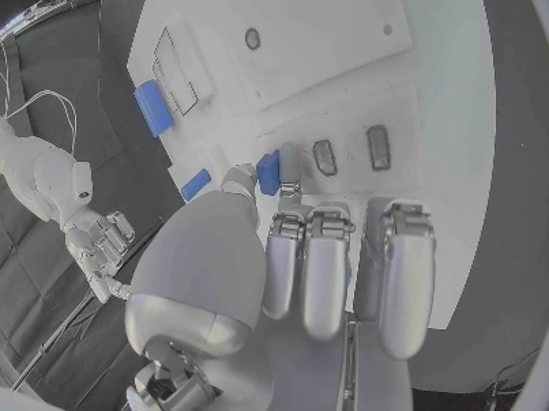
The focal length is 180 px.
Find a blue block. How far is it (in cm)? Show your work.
Position in the image: (149, 95)
Endpoints: (143, 83), (164, 129)
Size in pixels = sqrt((164 - 143)^2 + (129 - 83)^2) = 51 px
True size ≈ 5.9 cm
Depth = focal length * true size / size in pixels = 180 * 5.9 / 51 = 20.8 cm
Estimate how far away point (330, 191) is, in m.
0.133
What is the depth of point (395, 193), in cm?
10.4
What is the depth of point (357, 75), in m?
0.091
